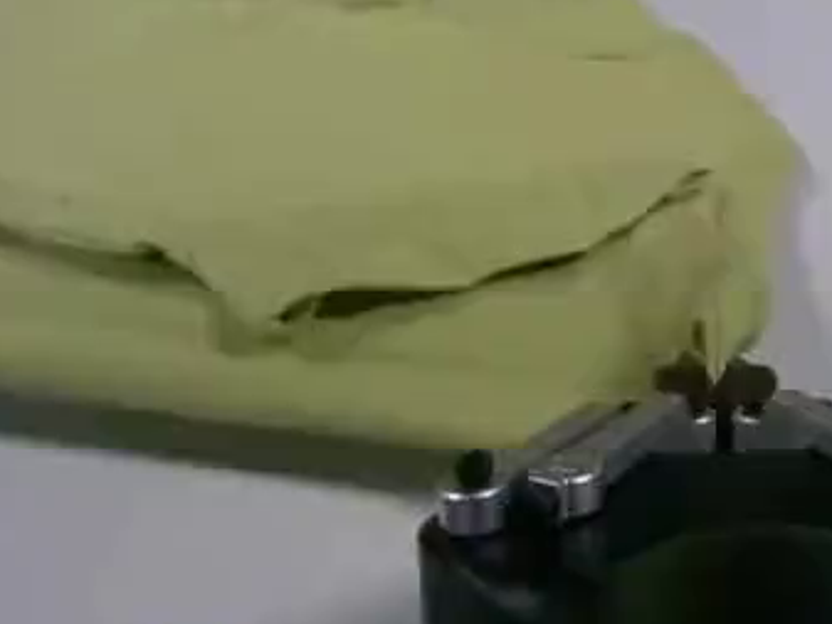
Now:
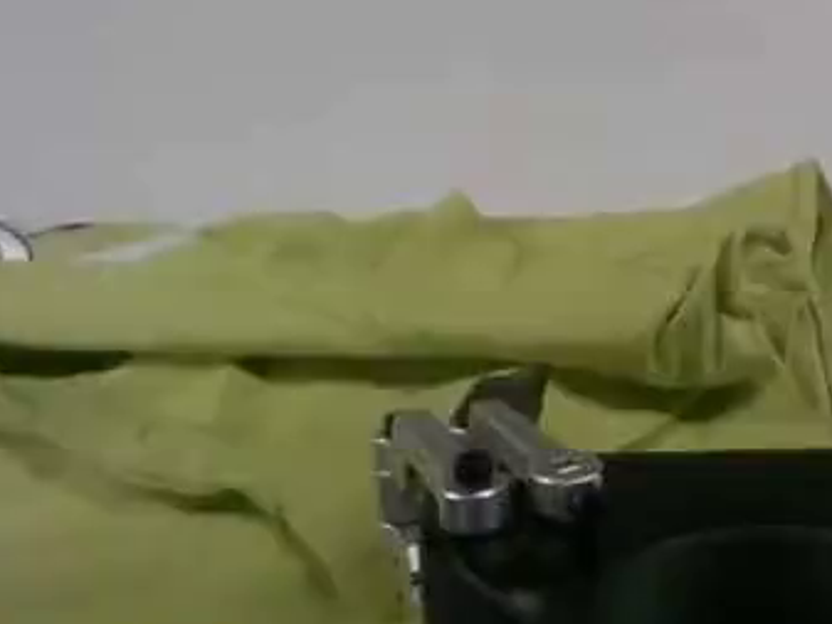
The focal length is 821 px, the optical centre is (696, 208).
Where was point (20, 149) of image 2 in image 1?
out of view
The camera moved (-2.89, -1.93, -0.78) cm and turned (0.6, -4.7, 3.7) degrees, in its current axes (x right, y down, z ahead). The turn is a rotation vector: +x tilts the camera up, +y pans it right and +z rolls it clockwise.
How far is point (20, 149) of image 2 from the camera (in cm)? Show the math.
Match in image 1: out of view, so can't triangulate
Depth ≈ 36.4 cm
